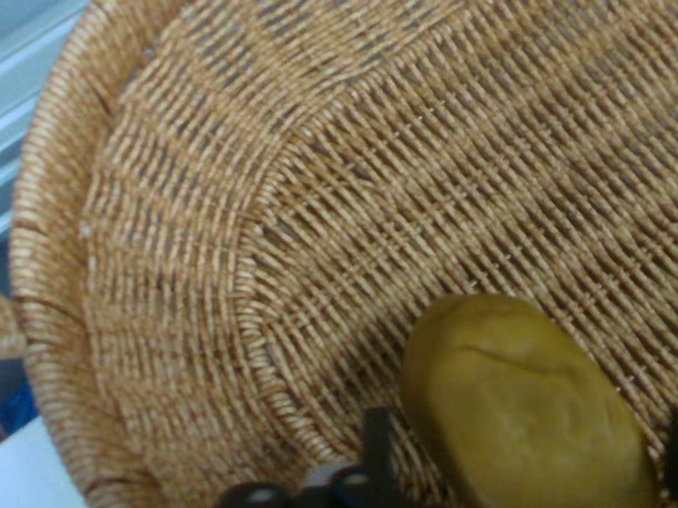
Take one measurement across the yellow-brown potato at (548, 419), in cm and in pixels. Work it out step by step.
Real span ≈ 4.9 cm
Endpoints: (449, 486), (608, 380)
Span in the image = √((608 − 449)² + (486 − 380)²) = 191 px
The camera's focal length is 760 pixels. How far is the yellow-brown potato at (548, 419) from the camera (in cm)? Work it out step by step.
Depth = focal length × real span / span in the image = 760 × 4.9 / 191 = 19.5 cm
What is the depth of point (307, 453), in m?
0.241
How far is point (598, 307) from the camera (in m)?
0.255
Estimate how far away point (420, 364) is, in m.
0.204
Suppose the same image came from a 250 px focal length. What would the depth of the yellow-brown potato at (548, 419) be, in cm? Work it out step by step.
Depth = focal length × real span / span in the image = 250 × 4.9 / 191 = 6.4 cm
